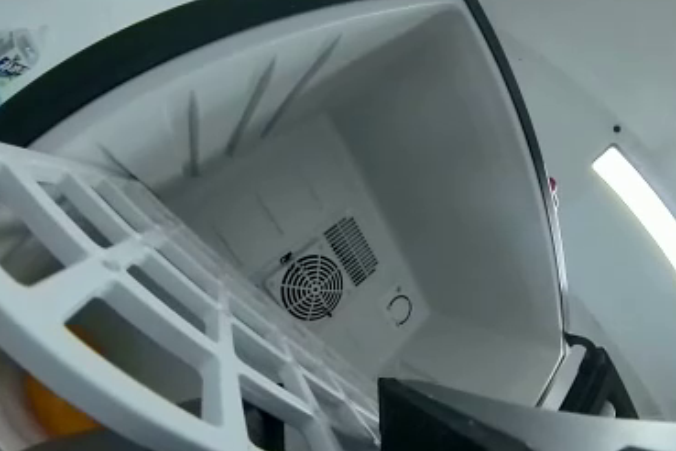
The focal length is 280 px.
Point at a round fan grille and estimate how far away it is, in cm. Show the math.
Location: (310, 286)
Opposite edges: (311, 255), (311, 319)
Size in pixels = 319 − 255 = 64 px
Actual size ≈ 8.2 cm
Depth = focal length × actual size ÷ size in pixels = 280 × 8.2 ÷ 64 = 35.9 cm
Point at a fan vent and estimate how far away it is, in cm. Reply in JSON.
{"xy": [347, 237], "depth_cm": 35.5}
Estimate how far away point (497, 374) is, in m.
0.284
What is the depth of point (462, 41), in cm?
16.4
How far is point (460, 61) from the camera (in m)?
0.177
